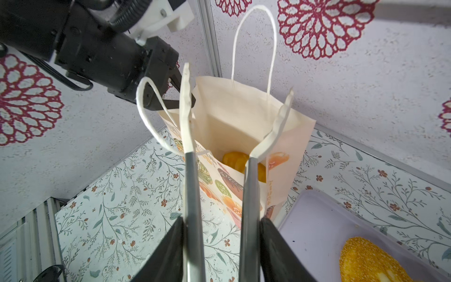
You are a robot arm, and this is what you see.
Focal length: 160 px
the lilac tray at (x=317, y=220) ahead of fingertips along the gripper's axis	0.17m.
left/right shift for the lilac tray at (x=317, y=220)	Right 0.21m.
